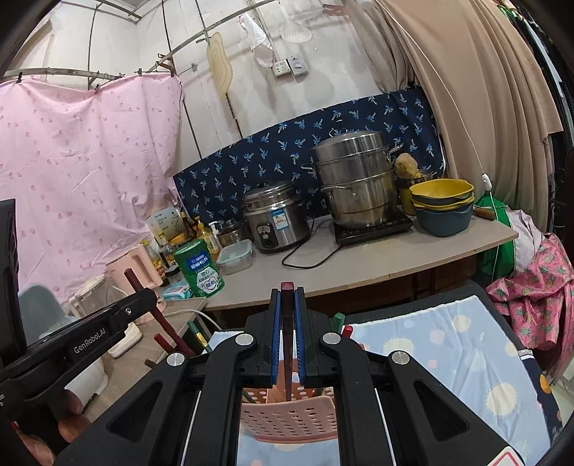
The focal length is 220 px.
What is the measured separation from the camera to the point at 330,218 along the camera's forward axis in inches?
43.35

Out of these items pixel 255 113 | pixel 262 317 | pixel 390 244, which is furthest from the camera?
pixel 255 113

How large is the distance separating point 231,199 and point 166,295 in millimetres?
633

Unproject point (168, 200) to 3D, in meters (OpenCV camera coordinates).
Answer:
(-0.700, -0.238, 1.151)

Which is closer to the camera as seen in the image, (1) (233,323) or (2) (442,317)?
(2) (442,317)

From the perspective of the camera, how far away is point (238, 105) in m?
1.055

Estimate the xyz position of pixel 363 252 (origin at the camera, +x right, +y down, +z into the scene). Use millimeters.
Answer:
(243, 36, 687)

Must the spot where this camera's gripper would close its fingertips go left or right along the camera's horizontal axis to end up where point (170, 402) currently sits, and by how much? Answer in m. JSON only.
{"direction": "left", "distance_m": 0.033}

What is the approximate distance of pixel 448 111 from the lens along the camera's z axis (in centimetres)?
66.5

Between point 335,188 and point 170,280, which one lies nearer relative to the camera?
point 335,188

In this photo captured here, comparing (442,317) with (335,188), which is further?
(335,188)

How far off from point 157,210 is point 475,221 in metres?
1.472

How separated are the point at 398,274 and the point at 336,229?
0.332m

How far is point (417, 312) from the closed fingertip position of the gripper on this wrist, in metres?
0.405

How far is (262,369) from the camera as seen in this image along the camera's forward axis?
2.53 inches

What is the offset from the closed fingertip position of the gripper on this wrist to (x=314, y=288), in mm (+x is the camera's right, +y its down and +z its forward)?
(69, 92, 462)

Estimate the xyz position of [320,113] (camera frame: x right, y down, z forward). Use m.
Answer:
(0.152, -0.598, 0.914)

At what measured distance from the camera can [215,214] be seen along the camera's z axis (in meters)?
1.232

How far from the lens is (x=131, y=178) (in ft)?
2.830

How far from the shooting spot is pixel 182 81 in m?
1.007

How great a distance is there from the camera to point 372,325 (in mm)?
422

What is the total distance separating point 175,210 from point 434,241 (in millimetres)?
1286

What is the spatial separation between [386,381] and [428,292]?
0.797m

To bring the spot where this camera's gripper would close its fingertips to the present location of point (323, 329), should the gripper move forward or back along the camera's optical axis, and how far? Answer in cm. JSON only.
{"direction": "back", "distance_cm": 4.5}

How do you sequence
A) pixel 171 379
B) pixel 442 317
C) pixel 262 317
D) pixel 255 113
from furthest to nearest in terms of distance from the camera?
1. pixel 255 113
2. pixel 442 317
3. pixel 262 317
4. pixel 171 379

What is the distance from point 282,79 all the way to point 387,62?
1.865 ft

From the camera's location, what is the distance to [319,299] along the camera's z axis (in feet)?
2.203
